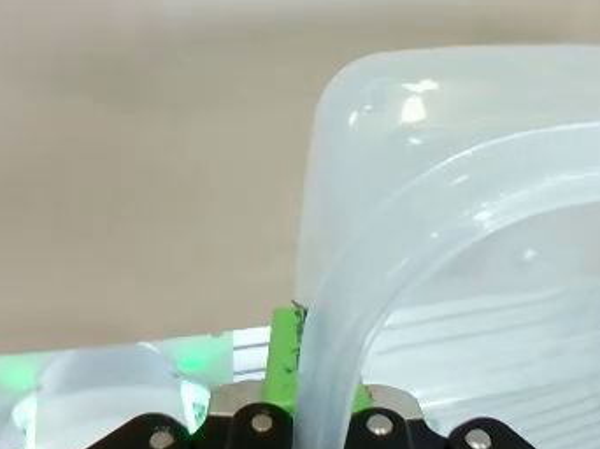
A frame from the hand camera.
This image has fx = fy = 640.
If I'm looking through this camera, how far away is the point at x=135, y=130 (cm)? Answer: 36
how far apart the point at x=302, y=90 and the point at x=162, y=9
Measure in cm. Answer: 10
How far does the camera sit from the point at x=104, y=74 (cm)? Answer: 34
Would you say the point at x=302, y=90 sits under 20 cm away from the camera? Yes or no? Answer: no
How far is the point at x=162, y=9 from where the picture was taken (cm)? Answer: 33
